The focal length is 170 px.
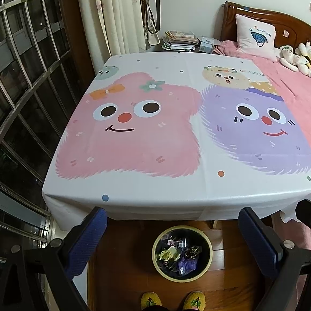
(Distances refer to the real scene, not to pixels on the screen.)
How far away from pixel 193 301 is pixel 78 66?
135.4cm

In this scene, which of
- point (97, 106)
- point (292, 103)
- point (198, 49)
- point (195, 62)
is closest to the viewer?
point (97, 106)

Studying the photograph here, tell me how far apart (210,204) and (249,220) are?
0.187 meters

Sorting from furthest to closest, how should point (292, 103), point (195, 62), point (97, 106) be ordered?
point (292, 103)
point (195, 62)
point (97, 106)

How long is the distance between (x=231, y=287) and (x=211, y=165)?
81.2 cm

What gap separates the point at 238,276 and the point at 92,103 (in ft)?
3.422

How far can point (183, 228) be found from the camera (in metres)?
0.632

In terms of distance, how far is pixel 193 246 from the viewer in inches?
25.24

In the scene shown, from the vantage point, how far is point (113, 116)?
0.397 meters

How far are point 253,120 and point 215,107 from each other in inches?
4.11

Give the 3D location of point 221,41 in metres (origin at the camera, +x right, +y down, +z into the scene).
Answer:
(0.573, -1.055, 1.156)

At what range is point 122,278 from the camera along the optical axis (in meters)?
0.699

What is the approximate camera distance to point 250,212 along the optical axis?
91mm

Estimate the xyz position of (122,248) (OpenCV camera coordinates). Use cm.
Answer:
(-19.6, 51.2, 79.8)

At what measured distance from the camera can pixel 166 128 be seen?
361mm

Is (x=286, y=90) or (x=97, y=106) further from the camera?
(x=286, y=90)

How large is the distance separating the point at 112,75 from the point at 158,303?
1.027 metres

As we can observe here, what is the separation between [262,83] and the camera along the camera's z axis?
1.549ft

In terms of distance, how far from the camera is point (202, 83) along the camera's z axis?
1.505 ft

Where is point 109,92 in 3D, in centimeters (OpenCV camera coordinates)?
(-14.0, -19.0, 46.3)

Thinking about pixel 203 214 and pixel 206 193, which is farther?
pixel 203 214

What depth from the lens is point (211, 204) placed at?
0.264 m

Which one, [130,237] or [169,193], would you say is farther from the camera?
[130,237]
